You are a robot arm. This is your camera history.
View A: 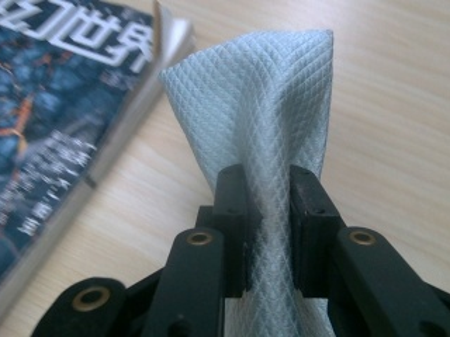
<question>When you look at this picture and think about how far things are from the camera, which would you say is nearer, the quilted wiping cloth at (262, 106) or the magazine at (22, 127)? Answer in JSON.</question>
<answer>{"result": "quilted wiping cloth"}</answer>
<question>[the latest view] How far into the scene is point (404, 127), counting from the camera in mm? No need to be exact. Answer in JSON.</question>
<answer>{"result_mm": 204}</answer>
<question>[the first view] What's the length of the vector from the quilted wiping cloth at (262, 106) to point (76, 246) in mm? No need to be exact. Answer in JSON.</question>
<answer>{"result_mm": 132}</answer>
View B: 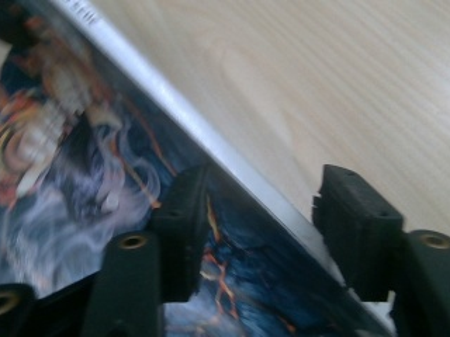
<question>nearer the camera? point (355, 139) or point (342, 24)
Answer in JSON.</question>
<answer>{"result": "point (355, 139)"}</answer>
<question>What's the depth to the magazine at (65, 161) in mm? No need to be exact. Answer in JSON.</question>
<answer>{"result_mm": 182}</answer>
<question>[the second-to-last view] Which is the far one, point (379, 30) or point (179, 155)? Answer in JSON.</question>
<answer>{"result": "point (379, 30)"}</answer>
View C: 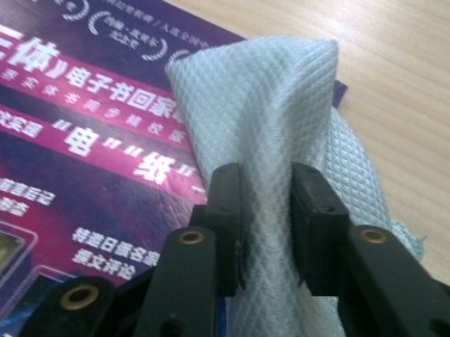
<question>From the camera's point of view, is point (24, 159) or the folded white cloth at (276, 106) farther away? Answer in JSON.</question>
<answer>{"result": "point (24, 159)"}</answer>
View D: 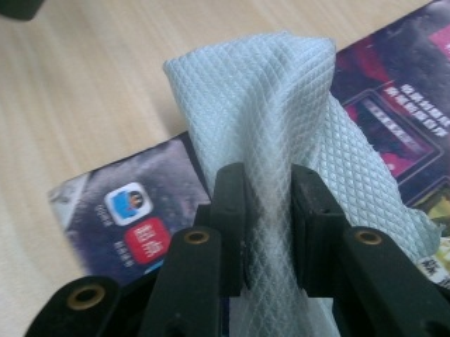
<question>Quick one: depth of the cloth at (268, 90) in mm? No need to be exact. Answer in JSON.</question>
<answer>{"result_mm": 88}</answer>
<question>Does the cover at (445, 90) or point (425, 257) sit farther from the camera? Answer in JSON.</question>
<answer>{"result": "cover at (445, 90)"}</answer>
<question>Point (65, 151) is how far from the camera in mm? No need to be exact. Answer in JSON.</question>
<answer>{"result_mm": 128}</answer>
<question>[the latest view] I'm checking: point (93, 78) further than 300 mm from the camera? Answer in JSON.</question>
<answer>{"result": false}</answer>
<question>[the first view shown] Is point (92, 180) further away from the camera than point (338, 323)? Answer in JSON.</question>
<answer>{"result": true}</answer>
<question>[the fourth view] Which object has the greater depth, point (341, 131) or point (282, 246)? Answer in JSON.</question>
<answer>{"result": "point (341, 131)"}</answer>
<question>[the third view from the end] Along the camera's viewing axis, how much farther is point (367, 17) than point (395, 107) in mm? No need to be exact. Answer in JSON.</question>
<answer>{"result_mm": 34}</answer>
